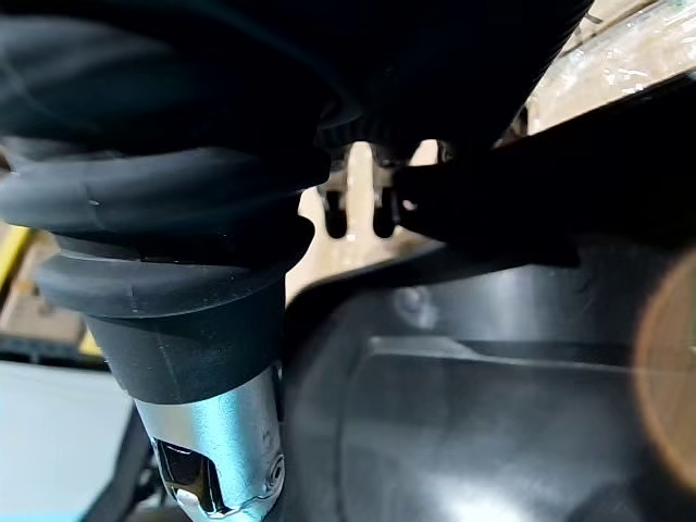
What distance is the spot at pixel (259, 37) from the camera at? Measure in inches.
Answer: Maybe 1.7 inches.
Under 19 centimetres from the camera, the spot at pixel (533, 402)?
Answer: yes
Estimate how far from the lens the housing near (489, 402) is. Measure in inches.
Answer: Approximately 4.8 inches.
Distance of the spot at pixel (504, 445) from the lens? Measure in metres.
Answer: Maybe 0.117 metres.
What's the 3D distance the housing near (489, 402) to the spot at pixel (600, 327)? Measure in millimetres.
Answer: Around 46 millimetres, point to point.
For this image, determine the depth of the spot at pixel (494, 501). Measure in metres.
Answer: Close to 0.114 metres.
